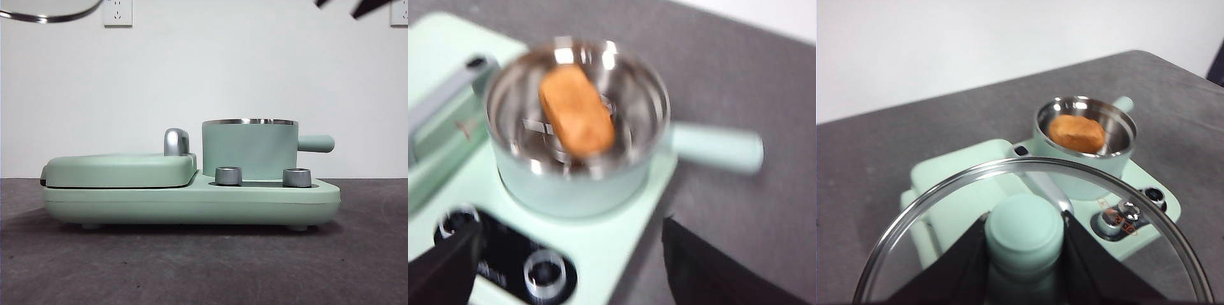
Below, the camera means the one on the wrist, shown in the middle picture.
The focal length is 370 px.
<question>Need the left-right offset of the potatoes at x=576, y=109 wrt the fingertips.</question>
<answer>Right 0.2 inches.</answer>
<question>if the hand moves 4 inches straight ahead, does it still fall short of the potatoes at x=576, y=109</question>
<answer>Yes.</answer>
